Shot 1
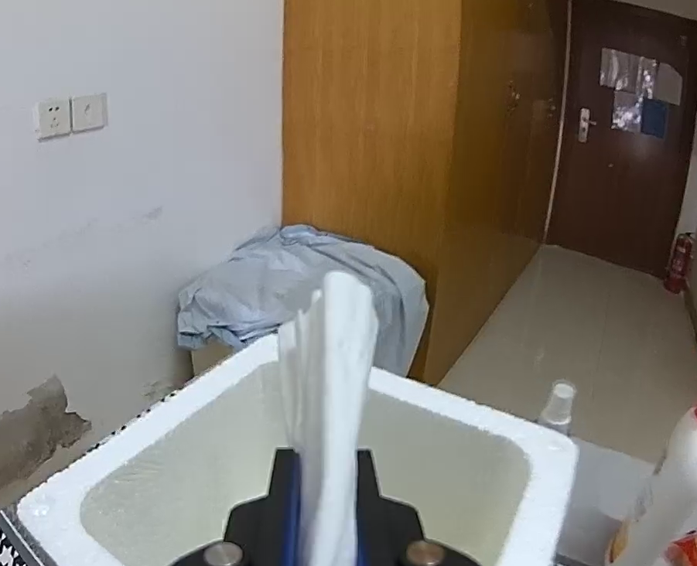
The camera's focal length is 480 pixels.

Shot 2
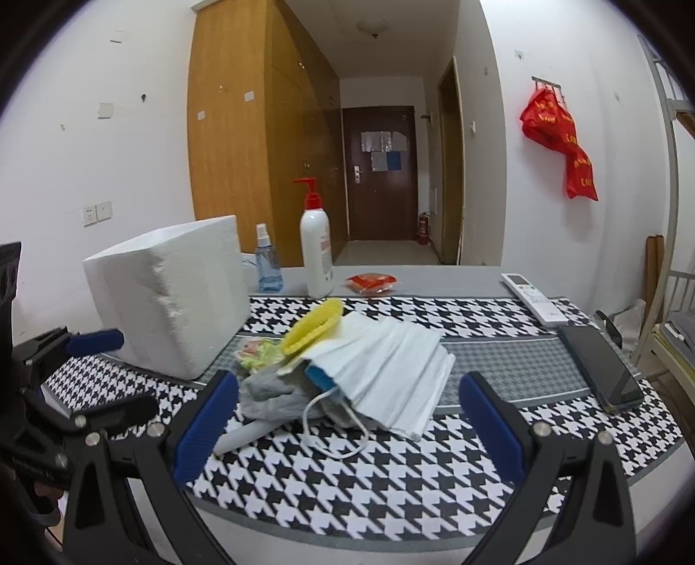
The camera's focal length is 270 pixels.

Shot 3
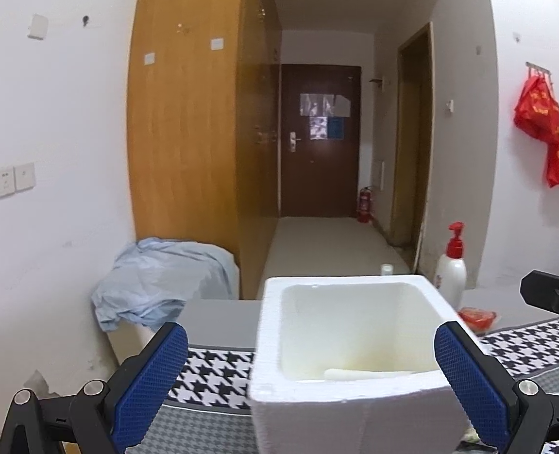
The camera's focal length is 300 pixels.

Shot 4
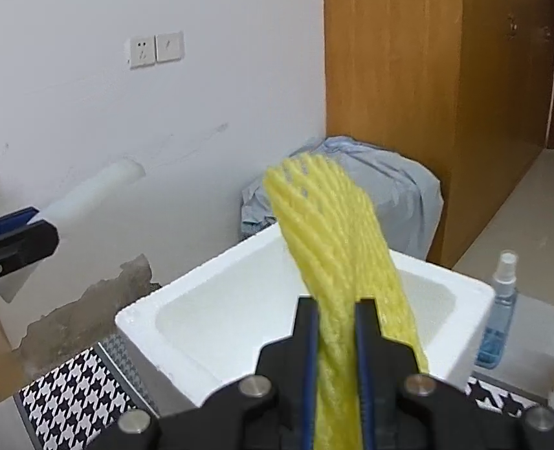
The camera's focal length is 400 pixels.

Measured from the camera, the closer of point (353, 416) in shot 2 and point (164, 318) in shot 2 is point (353, 416) in shot 2.
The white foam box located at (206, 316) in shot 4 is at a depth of 0.3 metres.
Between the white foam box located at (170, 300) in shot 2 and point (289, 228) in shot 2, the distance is 1.6 metres.
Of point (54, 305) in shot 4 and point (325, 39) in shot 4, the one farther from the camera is point (325, 39) in shot 4.
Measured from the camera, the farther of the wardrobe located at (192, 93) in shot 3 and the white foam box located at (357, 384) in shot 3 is the wardrobe.
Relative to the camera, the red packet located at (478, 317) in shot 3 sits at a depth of 0.4 metres.
